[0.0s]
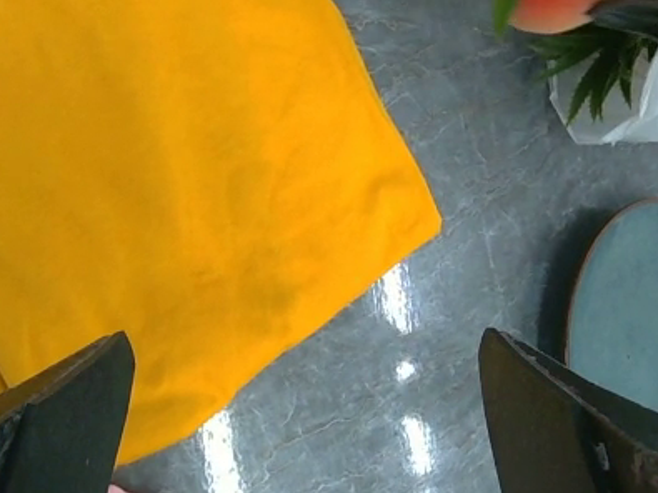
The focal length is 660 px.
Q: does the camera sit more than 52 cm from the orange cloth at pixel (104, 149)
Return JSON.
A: {"result": false}
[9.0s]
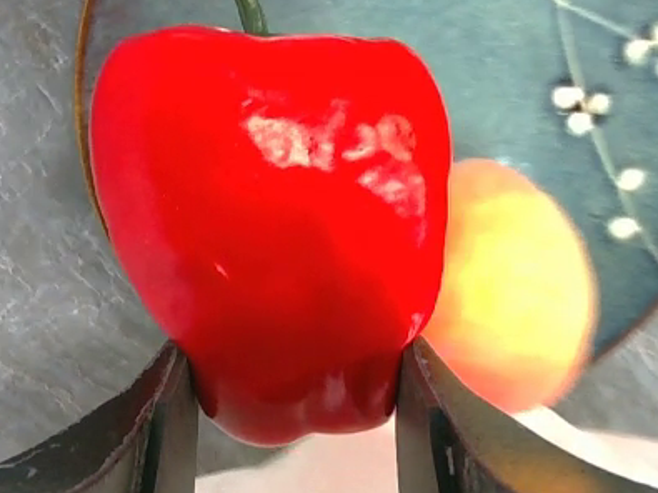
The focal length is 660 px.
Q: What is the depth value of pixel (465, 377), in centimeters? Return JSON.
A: {"result_cm": 18.2}
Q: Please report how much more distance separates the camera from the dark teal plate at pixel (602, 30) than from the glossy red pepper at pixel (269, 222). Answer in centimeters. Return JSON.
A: {"result_cm": 9.6}
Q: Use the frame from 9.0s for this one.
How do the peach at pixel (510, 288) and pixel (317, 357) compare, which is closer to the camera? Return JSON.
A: {"result": "pixel (317, 357)"}
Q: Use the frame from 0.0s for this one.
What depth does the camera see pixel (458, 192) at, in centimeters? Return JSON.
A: {"result_cm": 41.0}
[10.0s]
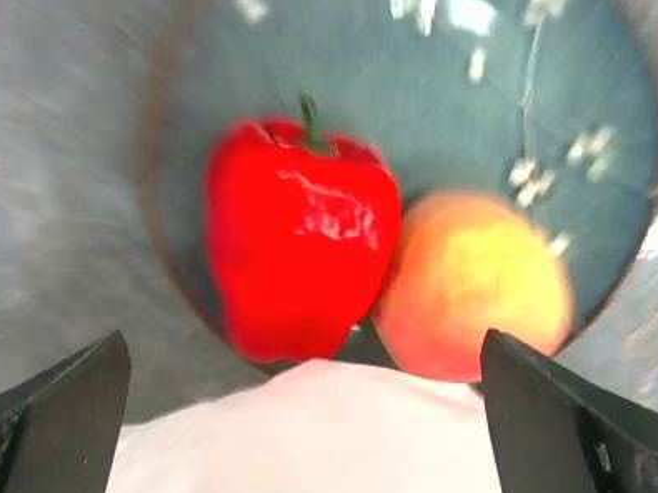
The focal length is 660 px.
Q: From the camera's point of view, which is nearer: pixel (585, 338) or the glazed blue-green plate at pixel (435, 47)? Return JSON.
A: {"result": "glazed blue-green plate at pixel (435, 47)"}
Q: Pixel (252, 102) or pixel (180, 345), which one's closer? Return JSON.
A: {"result": "pixel (252, 102)"}
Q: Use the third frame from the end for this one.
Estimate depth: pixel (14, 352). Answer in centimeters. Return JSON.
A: {"result_cm": 26.6}
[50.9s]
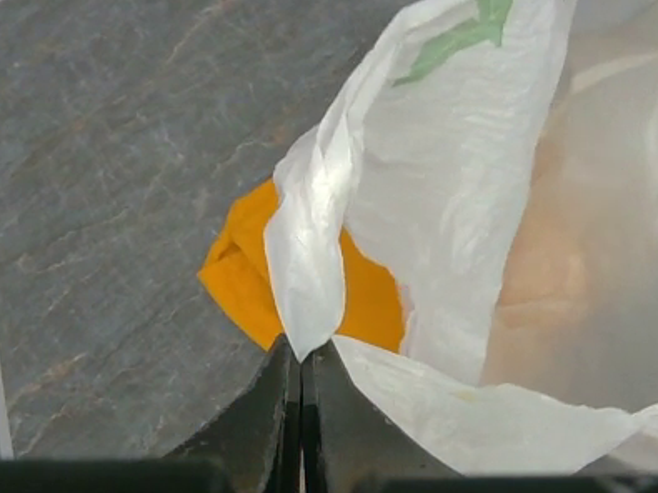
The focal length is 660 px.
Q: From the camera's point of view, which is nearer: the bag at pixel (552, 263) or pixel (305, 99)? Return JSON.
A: {"result": "bag at pixel (552, 263)"}
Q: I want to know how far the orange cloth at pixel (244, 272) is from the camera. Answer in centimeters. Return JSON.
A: {"result_cm": 45.9}
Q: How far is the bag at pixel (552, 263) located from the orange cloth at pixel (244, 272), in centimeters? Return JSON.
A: {"result_cm": 20.7}
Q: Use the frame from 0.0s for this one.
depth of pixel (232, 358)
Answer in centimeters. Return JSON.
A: {"result_cm": 31.0}
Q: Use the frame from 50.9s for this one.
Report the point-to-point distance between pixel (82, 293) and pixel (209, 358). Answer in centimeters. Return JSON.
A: {"result_cm": 11.9}
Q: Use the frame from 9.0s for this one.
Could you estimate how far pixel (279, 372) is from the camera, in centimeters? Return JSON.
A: {"result_cm": 13.2}
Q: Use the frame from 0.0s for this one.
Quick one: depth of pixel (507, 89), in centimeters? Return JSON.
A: {"result_cm": 43.7}
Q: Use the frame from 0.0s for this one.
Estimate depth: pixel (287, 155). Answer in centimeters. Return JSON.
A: {"result_cm": 33.5}
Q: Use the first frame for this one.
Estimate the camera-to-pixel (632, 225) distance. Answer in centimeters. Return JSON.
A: {"result_cm": 46.3}
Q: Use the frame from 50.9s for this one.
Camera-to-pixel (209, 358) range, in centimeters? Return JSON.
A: {"result_cm": 45.5}
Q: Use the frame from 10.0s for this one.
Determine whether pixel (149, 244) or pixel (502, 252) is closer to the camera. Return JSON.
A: {"result": "pixel (502, 252)"}
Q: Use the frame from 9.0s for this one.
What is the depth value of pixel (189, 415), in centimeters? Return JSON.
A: {"result_cm": 10.4}
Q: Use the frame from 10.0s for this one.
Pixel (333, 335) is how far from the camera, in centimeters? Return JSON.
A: {"result_cm": 25.2}
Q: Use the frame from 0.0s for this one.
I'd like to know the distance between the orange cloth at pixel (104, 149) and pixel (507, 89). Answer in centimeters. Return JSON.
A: {"result_cm": 27.0}
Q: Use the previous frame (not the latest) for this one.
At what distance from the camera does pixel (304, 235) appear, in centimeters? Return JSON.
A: {"result_cm": 22.8}
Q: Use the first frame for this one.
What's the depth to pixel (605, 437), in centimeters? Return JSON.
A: {"result_cm": 9.0}
